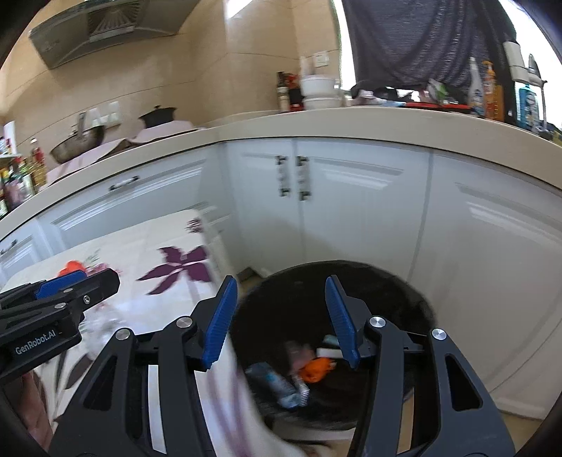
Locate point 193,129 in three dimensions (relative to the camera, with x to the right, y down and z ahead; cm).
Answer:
(-35.2, -38.5, 74.6)

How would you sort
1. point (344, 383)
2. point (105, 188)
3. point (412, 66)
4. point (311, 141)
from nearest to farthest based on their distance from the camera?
1. point (344, 383)
2. point (311, 141)
3. point (105, 188)
4. point (412, 66)

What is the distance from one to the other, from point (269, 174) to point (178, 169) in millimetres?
354

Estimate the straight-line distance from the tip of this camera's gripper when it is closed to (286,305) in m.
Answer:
0.23

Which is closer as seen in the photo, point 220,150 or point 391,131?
point 391,131

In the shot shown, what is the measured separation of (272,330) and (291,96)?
961 millimetres

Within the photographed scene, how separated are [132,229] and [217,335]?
45.2 centimetres

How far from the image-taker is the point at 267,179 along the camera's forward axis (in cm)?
67.8

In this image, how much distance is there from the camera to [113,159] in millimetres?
528

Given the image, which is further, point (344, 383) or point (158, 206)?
point (158, 206)

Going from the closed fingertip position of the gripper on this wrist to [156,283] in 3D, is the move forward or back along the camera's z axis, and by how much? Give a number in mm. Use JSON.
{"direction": "forward", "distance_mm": 107}

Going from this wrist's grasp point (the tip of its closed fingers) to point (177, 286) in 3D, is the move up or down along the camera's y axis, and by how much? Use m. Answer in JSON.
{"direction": "down", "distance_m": 0.035}

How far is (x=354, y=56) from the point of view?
811 millimetres

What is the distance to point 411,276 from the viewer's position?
0.41 metres

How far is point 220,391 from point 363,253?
45.7 centimetres

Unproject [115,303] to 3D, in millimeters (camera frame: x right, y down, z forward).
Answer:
(-211, 97, 202)

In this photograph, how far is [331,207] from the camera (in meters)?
0.53

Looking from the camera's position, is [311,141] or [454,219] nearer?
[454,219]

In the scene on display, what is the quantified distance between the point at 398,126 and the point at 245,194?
2.040ft

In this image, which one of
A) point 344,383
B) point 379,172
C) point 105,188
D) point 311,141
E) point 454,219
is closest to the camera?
point 344,383

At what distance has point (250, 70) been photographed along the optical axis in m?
0.81

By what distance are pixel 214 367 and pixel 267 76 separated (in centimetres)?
113.2

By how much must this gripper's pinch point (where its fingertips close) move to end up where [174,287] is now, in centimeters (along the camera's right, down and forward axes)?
(-13.0, 3.6, 9.9)

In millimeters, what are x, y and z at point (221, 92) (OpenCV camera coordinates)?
(-294, -645, 869)

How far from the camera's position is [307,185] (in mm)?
557

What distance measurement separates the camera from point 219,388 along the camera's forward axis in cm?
12.1

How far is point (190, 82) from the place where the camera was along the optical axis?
3.432 feet
